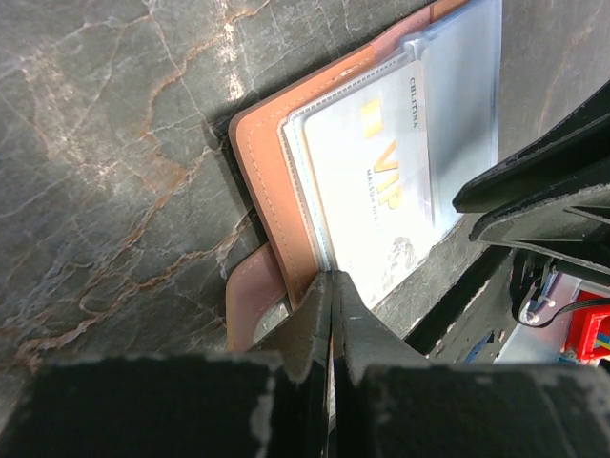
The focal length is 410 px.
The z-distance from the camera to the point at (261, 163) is 11.2 centimeters.
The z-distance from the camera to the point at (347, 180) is 13.5 centimeters.
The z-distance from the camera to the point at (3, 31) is 7.3 centimeters.
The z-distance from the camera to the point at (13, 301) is 8.5 centimeters.
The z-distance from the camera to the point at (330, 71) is 12.0 centimeters.
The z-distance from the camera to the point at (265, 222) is 12.0 centimeters.
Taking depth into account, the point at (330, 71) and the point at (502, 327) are 32.2 centimeters apart.
